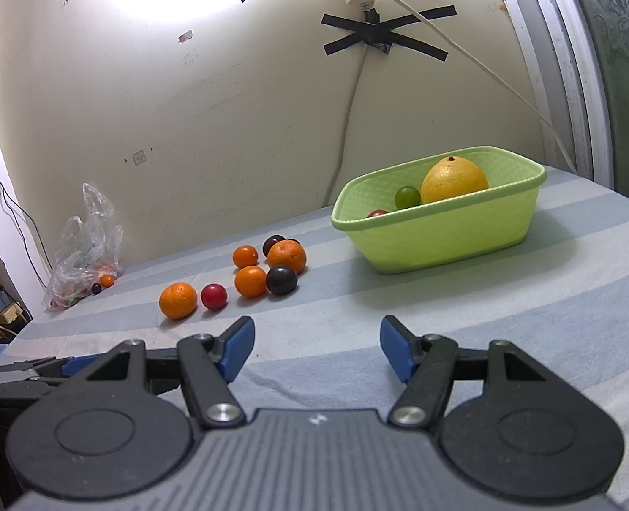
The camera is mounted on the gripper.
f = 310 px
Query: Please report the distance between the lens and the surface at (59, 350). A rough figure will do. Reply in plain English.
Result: Along the camera's viewing axis, the surface at (59, 350) is 0.33 m out.
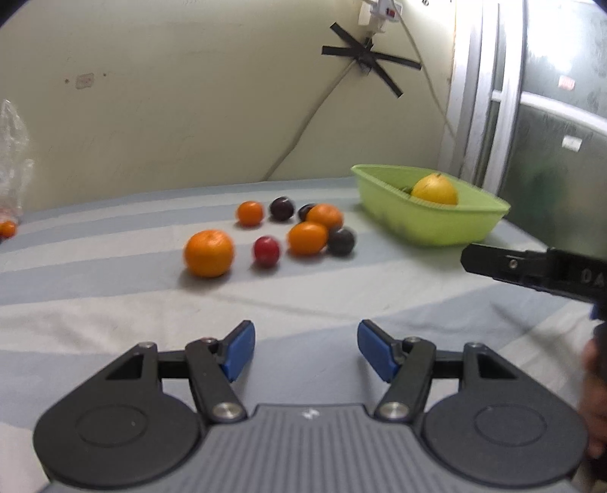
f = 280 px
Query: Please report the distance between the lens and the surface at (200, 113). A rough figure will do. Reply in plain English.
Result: Along the camera's viewing axis, the surface at (200, 113) is 0.39 m out.
